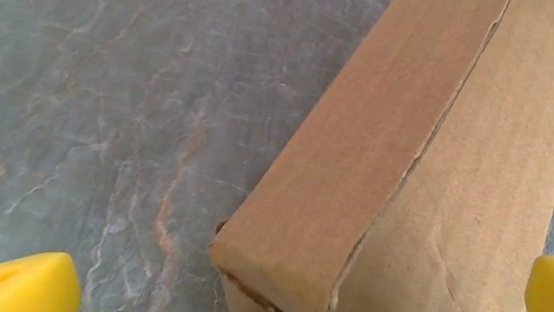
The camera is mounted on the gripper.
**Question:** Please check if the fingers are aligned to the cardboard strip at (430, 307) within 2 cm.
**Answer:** No.

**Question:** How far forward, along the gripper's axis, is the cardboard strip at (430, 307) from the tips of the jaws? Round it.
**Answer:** 2 cm.

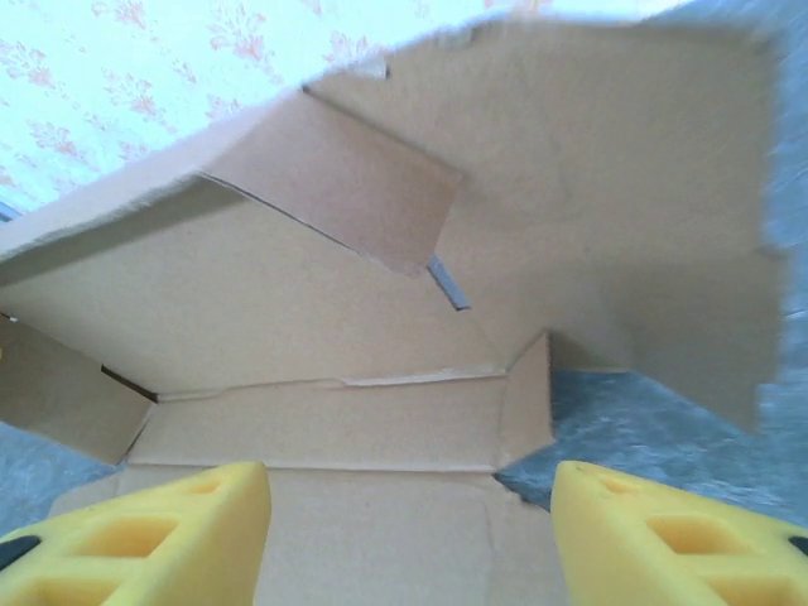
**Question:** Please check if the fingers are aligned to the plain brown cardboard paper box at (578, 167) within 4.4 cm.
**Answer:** No.

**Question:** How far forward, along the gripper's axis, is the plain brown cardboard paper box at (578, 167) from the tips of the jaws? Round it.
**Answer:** 7 cm.

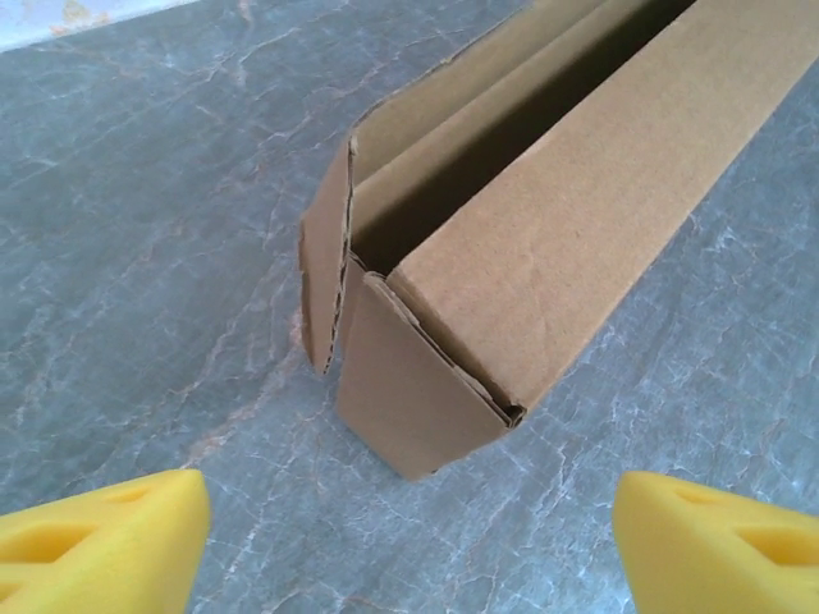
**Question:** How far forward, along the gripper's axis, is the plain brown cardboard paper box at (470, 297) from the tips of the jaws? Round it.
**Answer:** 5 cm.

